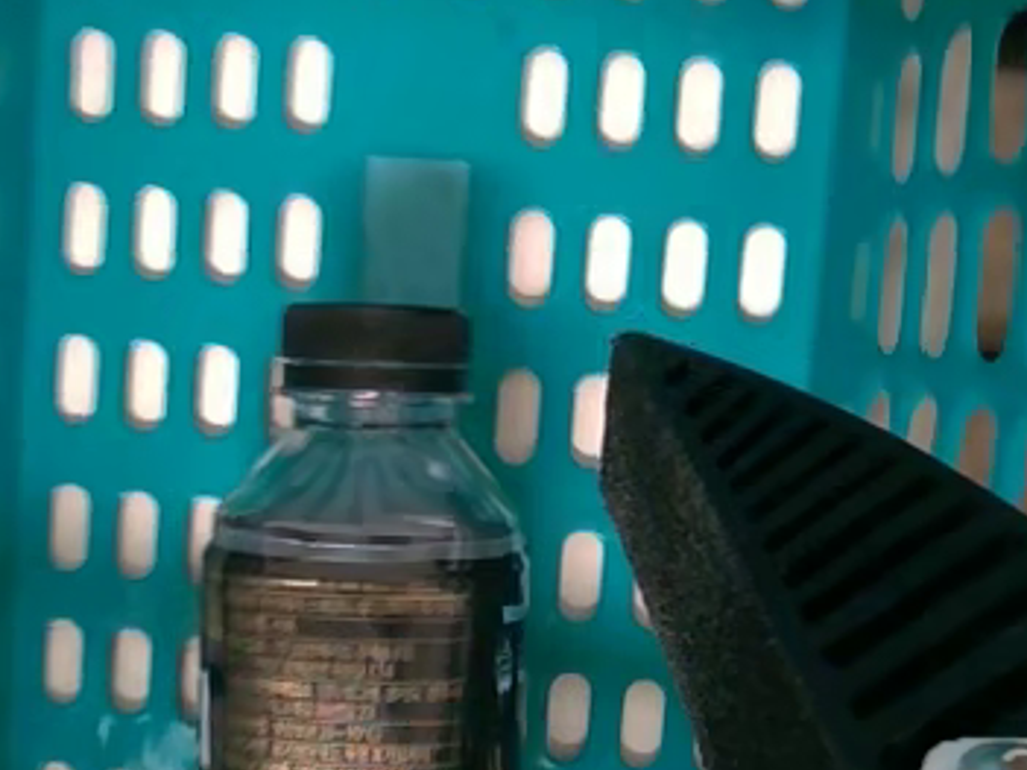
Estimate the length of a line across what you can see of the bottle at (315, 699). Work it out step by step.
Physical size ≈ 6.3 cm
Edge pixels: (203, 699), (516, 699)
Size in the image = 516 - 203 = 313 px
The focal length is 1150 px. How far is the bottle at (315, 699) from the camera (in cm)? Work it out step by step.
Depth = focal length * physical size / size in the image = 1150 * 6.3 / 313 = 23.1 cm
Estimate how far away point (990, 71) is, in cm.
20.8
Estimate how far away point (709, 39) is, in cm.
26.9
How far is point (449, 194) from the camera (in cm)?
27.5
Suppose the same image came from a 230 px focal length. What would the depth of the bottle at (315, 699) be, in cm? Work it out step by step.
Depth = focal length * physical size / size in the image = 230 * 6.3 / 313 = 4.6 cm
